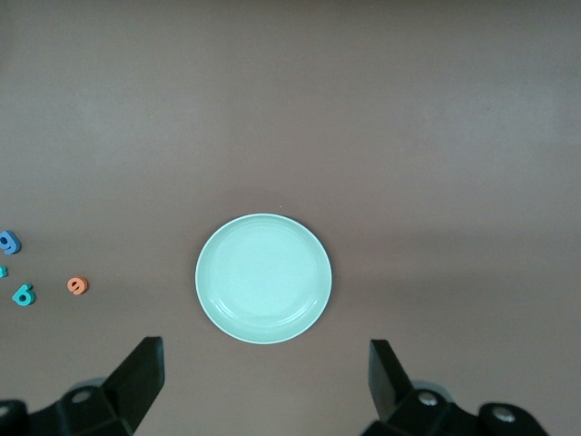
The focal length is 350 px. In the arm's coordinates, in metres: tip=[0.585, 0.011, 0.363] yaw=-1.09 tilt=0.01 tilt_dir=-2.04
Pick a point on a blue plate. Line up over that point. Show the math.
Blue plate: at (263, 270)
Going straight down, the gripper lands at: (281, 229)
Offset right in the picture ~ -0.028 m
Offset up in the picture ~ -0.062 m
Picture right, in the arm's axes = (cos(yaw), sin(yaw)) = (cos(-1.09), sin(-1.09)) = (0.462, -0.887)
Picture up, in the arm's axes = (-sin(yaw), cos(yaw)) = (0.887, 0.462)
Move = offset right * picture right + offset up * picture up = -0.028 * (0.462, -0.887) + (-0.062) * (0.887, 0.462) = (-0.068, -0.004) m
Goal = tip + move = (0.585, 0.011) + (-0.068, -0.004) = (0.517, 0.007) m
Length of the move = sqrt((-0.068)**2 + (-0.004)**2) = 0.068 m
Lined up before the move (within 0.02 m)? 0.068 >= 0.02, so no
